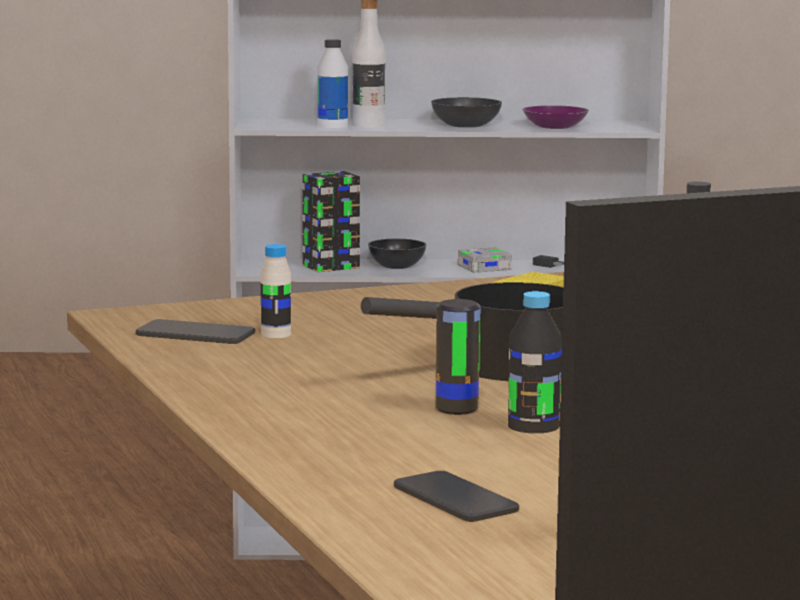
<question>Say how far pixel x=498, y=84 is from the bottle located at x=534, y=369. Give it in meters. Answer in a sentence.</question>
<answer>From pixel x=498, y=84 to the bottle located at x=534, y=369 it is 1.52 metres.</answer>
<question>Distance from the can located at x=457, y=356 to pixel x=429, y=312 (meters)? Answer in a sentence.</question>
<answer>Between pixel x=429, y=312 and the can located at x=457, y=356, the distance is 0.14 metres.</answer>
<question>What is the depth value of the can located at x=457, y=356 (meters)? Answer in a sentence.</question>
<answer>The can located at x=457, y=356 lies at roughly 2.44 metres from the camera.</answer>
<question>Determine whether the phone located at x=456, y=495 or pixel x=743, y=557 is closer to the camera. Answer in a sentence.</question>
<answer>In the depth comparison of the phone located at x=456, y=495 and pixel x=743, y=557, the closer one is pixel x=743, y=557.</answer>
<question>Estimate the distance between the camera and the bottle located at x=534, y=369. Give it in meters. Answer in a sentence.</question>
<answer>The camera is separated from the bottle located at x=534, y=369 by 2.37 metres.</answer>
